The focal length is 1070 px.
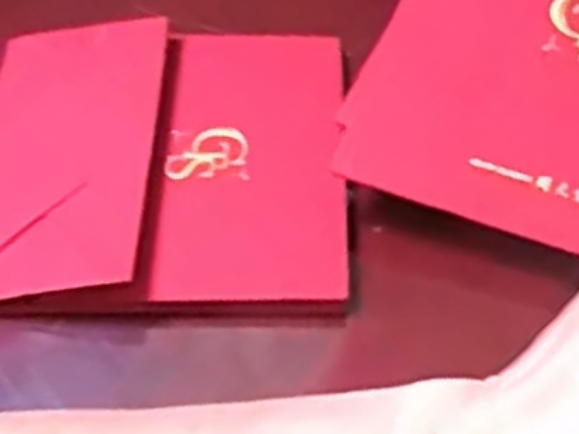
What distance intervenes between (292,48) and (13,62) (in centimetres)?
11.4

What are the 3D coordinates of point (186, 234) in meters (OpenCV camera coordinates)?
(-0.037, 0.006, 0.383)

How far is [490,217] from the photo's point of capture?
37.3 centimetres

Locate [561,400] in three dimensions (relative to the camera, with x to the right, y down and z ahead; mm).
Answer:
(49, 33, 191)

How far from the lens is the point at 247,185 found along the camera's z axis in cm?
39.7

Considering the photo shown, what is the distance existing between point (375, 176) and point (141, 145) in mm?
88

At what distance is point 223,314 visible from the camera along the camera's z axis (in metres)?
0.365

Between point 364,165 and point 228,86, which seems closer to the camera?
point 364,165

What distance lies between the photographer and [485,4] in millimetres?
399

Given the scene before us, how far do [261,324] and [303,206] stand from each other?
0.047 meters

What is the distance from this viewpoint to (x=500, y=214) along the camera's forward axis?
37.3 cm

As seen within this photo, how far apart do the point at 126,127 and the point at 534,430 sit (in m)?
0.244

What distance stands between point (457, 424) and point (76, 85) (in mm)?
257

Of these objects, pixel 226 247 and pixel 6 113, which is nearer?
pixel 226 247

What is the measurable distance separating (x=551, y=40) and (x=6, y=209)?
209mm

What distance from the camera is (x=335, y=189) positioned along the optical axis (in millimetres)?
387

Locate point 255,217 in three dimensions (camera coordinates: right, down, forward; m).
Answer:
(-0.012, 0.000, 0.384)

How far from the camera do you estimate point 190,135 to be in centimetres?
41.2

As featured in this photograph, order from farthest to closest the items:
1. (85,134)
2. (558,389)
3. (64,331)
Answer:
(85,134) > (64,331) > (558,389)

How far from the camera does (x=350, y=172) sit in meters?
0.386

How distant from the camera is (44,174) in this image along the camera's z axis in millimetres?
396

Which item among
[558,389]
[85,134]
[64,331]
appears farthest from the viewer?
[85,134]

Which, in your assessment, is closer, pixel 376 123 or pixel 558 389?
pixel 558 389
